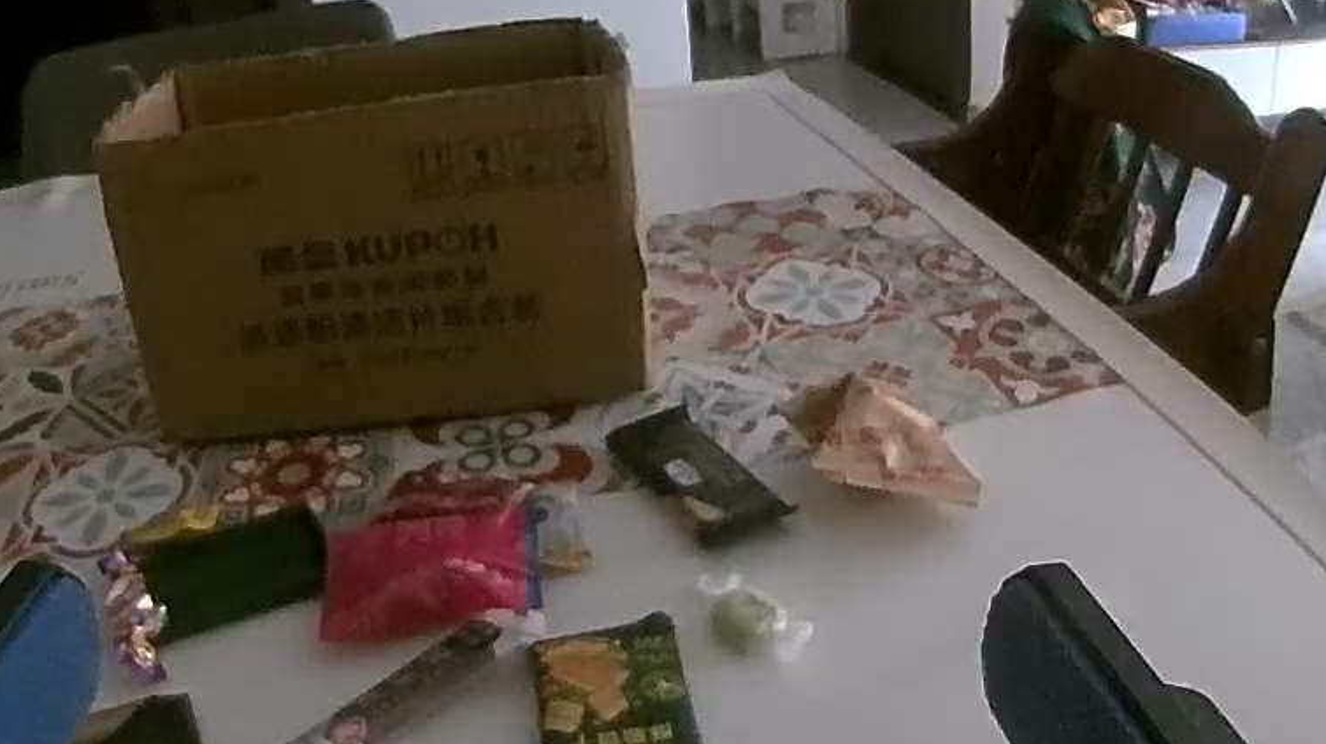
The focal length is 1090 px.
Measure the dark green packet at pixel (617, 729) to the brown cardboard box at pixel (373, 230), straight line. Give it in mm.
231 mm
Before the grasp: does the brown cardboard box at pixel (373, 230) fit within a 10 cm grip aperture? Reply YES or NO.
NO
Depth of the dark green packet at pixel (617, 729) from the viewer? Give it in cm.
30.2 cm
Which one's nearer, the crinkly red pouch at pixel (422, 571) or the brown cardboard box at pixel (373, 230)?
the crinkly red pouch
